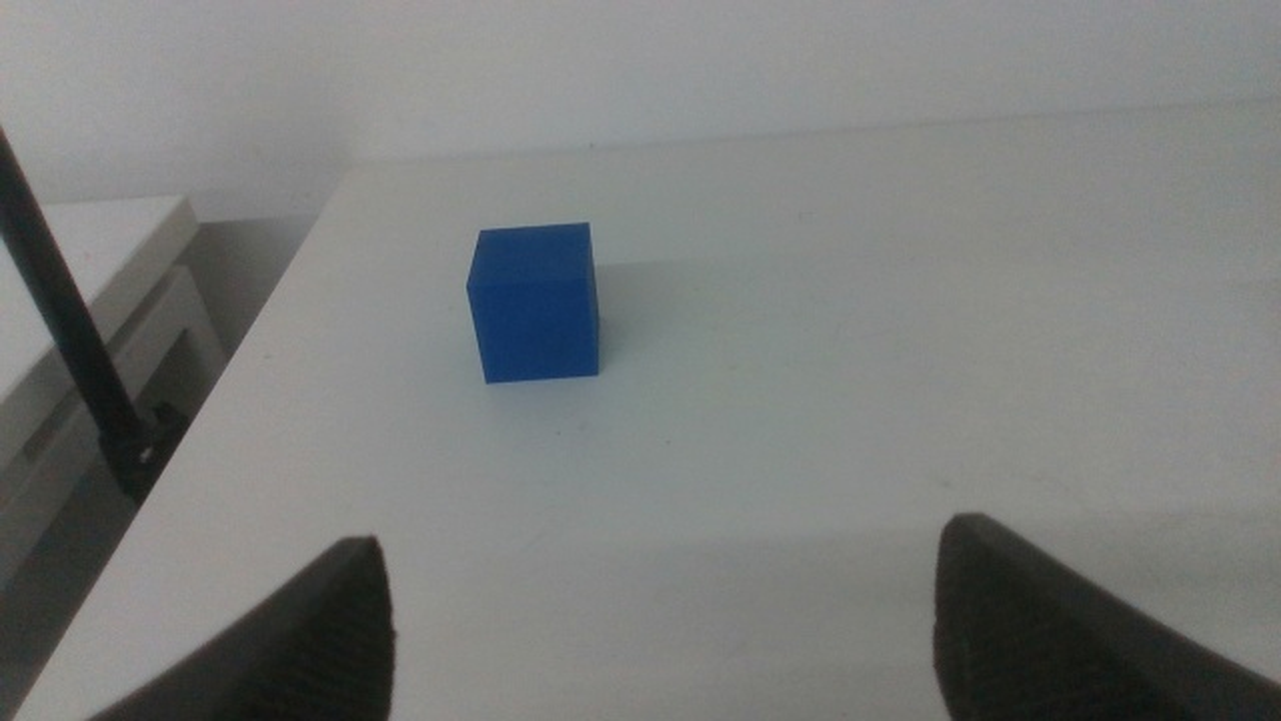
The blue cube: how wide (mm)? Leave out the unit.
53
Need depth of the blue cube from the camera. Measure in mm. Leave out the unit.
372
